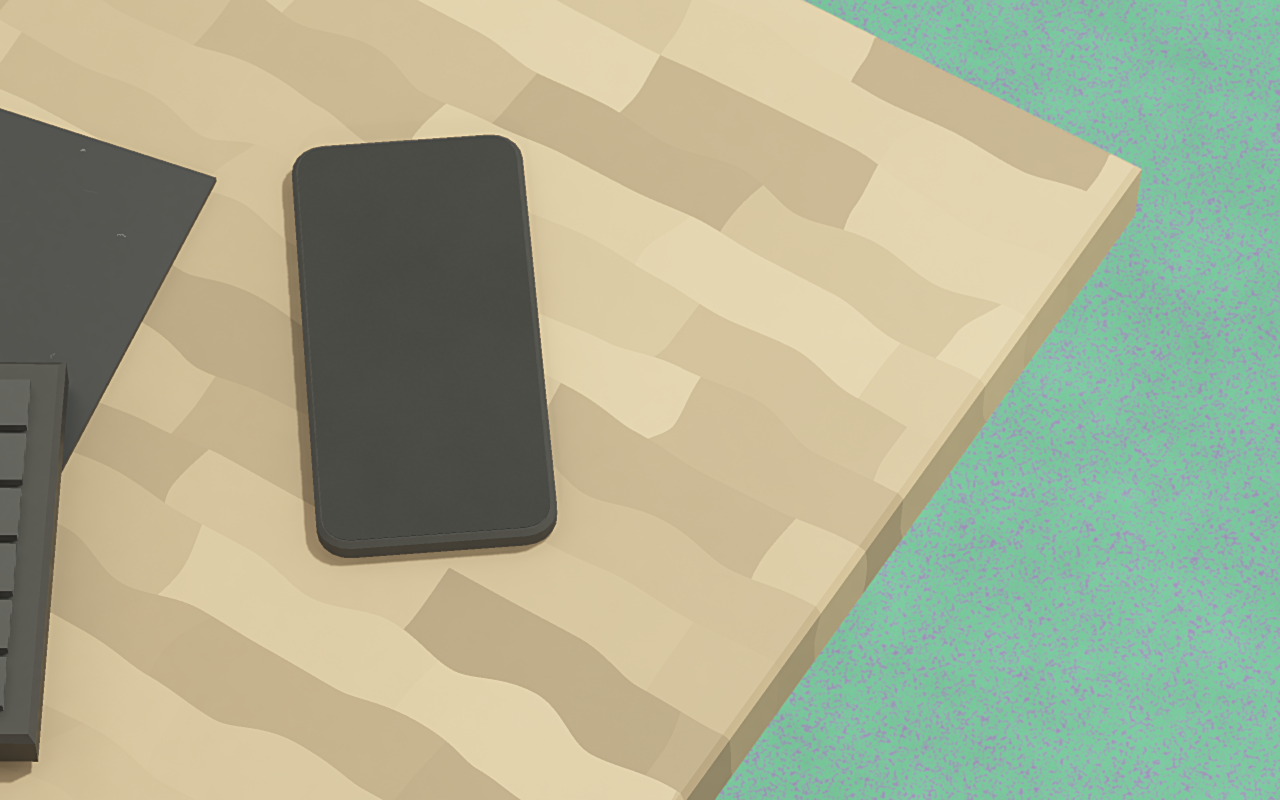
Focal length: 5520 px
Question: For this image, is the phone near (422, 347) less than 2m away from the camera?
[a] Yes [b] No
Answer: [a] Yes

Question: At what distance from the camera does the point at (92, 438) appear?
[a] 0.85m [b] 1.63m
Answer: [b] 1.63m

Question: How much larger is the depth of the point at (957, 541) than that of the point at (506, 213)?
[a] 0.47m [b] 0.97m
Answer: [b] 0.97m

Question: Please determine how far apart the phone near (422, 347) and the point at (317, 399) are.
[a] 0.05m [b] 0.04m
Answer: [b] 0.04m

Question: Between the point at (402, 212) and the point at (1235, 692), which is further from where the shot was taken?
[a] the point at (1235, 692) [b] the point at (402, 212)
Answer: [a] the point at (1235, 692)

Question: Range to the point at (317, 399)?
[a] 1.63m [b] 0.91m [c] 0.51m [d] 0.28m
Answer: [a] 1.63m

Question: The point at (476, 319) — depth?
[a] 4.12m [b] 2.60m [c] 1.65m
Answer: [c] 1.65m

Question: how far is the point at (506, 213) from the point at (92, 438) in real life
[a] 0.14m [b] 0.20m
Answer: [a] 0.14m

